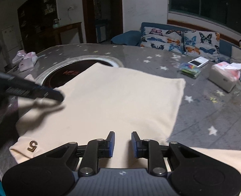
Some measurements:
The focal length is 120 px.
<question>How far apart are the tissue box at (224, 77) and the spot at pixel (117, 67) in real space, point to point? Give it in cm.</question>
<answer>32.6 centimeters</answer>
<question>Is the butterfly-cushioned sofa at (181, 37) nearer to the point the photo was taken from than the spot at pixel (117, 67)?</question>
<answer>Nope</answer>
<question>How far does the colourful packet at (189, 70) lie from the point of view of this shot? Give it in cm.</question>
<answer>32.7 centimeters</answer>
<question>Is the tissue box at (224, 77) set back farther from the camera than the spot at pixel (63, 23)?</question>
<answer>Nope</answer>
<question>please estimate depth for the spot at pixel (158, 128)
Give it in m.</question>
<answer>0.179 meters</answer>
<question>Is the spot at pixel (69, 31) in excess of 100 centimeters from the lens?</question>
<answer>Yep</answer>
